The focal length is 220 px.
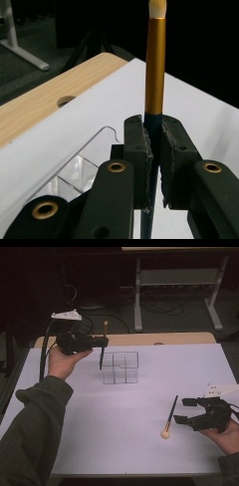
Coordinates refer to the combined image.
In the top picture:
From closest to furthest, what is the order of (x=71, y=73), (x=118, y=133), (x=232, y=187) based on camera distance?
(x=232, y=187) < (x=118, y=133) < (x=71, y=73)

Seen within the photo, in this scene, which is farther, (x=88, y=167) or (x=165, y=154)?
(x=88, y=167)

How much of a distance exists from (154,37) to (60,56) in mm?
1847

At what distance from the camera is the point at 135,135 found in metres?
0.087

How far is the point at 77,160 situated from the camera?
0.241 m

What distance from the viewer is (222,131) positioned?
1.472 feet

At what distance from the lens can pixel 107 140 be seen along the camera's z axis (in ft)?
0.902

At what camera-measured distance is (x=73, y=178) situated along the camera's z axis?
0.248m

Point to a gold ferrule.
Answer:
[155,70]

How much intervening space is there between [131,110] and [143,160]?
1.232ft

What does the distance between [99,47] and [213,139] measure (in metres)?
1.388

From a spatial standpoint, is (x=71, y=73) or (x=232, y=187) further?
(x=71, y=73)

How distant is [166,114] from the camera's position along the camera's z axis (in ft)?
1.512

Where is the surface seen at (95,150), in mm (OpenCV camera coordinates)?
(-30, 39, 268)

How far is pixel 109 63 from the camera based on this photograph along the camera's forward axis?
60.4 cm

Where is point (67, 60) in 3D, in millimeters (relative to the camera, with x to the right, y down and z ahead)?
(-419, -478, 1768)

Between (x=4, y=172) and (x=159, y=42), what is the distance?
30.7 cm

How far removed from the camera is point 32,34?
1966 millimetres
